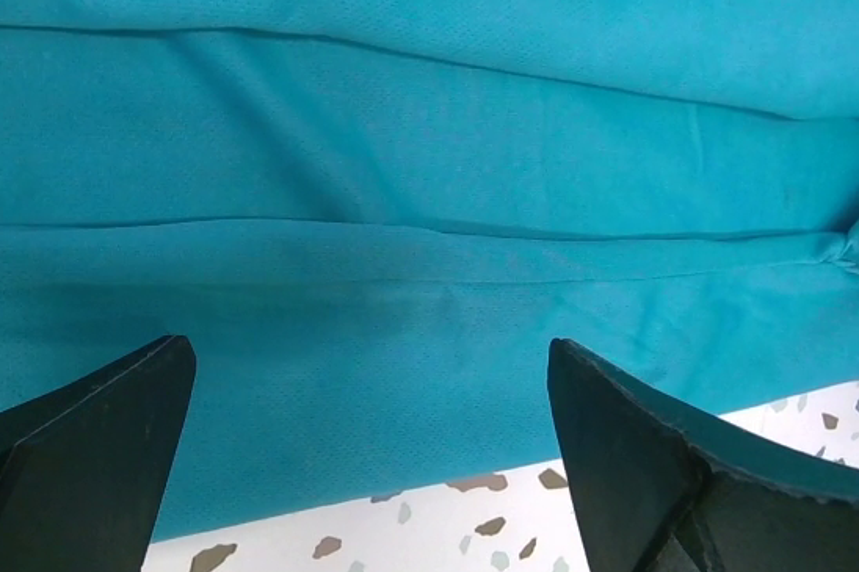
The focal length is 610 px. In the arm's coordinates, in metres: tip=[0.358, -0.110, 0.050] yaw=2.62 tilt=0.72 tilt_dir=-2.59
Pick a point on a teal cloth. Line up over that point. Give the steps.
Teal cloth: at (380, 130)
Going straight down, the gripper lands at: (325, 306)
Error right in the picture ≈ 0.017 m
Error up in the picture ≈ 0.051 m
Picture right, in the arm's axes = (cos(yaw), sin(yaw)) = (cos(2.62), sin(2.62)) = (-0.867, 0.498)
Picture up, in the arm's axes = (-sin(yaw), cos(yaw)) = (-0.498, -0.867)
Move = error right × picture right + error up × picture up = 0.017 × (-0.867, 0.498) + 0.051 × (-0.498, -0.867) = (-0.040, -0.036) m
Goal = tip + move = (0.358, -0.110) + (-0.040, -0.036) = (0.318, -0.146) m
Distance to move = √((-0.040)² + (-0.036)²) = 0.054 m
Lined up before the move (within 0.02 m)? 0.054 ≥ 0.02, so no
